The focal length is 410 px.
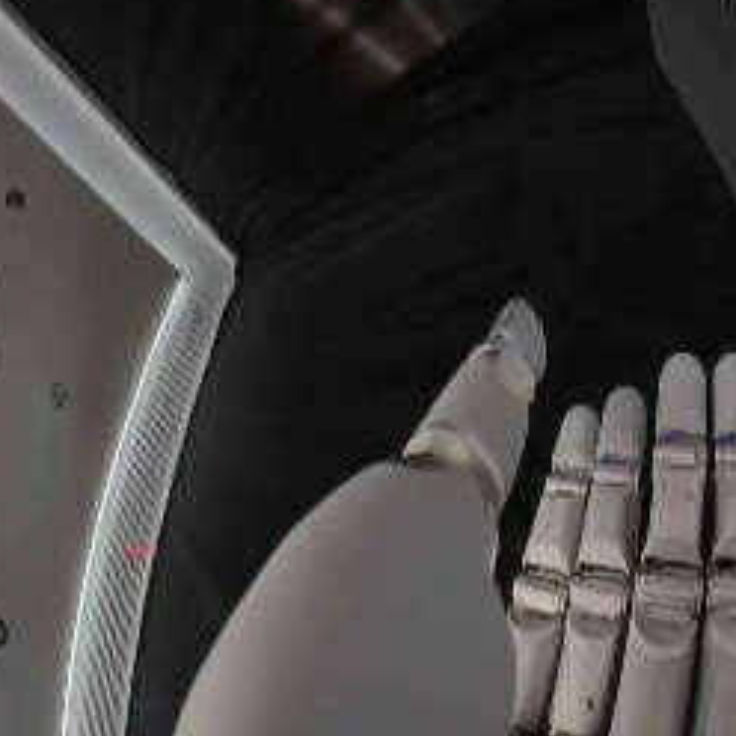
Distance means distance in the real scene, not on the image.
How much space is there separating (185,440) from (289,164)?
1011 millimetres

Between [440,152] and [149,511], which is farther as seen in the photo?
[149,511]

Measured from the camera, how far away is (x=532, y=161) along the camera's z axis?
898 millimetres

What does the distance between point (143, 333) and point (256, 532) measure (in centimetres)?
117.1

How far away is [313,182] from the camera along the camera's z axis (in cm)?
157.9

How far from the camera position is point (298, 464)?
3.517 feet

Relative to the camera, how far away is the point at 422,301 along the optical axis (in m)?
0.964

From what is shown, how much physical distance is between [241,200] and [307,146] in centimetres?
48.2

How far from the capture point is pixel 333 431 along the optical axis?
1.015 meters

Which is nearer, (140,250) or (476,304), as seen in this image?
(476,304)

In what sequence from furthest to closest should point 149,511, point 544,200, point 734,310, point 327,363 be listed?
point 149,511 > point 327,363 > point 544,200 > point 734,310

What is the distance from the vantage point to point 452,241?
973 mm

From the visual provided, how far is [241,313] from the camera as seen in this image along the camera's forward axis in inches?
69.34

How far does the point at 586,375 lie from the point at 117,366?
189.5cm

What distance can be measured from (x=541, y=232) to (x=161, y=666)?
5.566 feet

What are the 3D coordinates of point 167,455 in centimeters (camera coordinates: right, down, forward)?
(-90.8, 26.5, 172.6)

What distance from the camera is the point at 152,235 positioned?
6.393ft

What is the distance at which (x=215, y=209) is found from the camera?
1936 millimetres

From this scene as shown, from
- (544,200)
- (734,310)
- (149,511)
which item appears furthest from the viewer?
(149,511)

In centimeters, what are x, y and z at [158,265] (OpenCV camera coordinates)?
(-104.5, -44.8, 195.1)

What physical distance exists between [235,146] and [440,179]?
94.7 cm

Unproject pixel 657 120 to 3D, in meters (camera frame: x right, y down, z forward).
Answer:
(0.584, -0.484, 0.704)

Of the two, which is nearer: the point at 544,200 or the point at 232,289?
the point at 544,200
